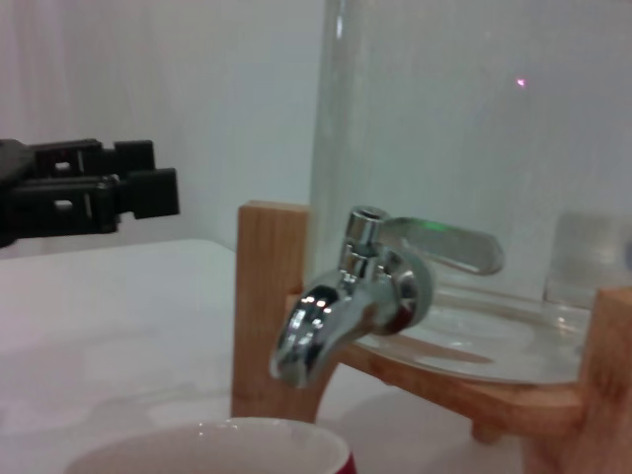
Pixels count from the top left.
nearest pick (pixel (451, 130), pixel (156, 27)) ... Pixel (451, 130)
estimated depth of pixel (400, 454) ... 0.356 m
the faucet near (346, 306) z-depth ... 0.196 m
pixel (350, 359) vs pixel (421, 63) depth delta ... 0.049 m
